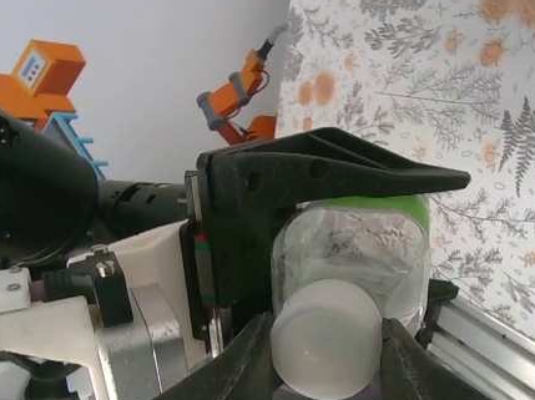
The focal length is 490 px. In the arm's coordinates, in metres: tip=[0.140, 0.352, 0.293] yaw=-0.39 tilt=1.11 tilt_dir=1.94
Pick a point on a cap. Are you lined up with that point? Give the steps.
Cap: at (324, 338)
Going straight down, the gripper lands at: (426, 309)
Gap right in the picture ≈ 0.010 m (measured in the arm's xy plane; from this camera angle, the point appears left of the landing spot)
Gap up in the picture ≈ 0.002 m
Picture right, in the arm's axes = (cos(yaw), sin(yaw)) = (cos(-0.39), sin(-0.39)) = (0.925, -0.380)
Picture up, in the arm's axes = (-sin(yaw), cos(yaw)) = (0.380, 0.925)
Move = gap right × picture right + gap up × picture up = 0.010 × (0.925, -0.380) + 0.002 × (0.380, 0.925) = (0.010, -0.002) m
New position = tip + move = (0.140, 0.352) + (0.010, -0.002) = (0.150, 0.350) m
Distance to move = √(0.010² + (-0.002)²) = 0.010 m
Lined up (within 0.02 m)? 0.010 < 0.02, so yes
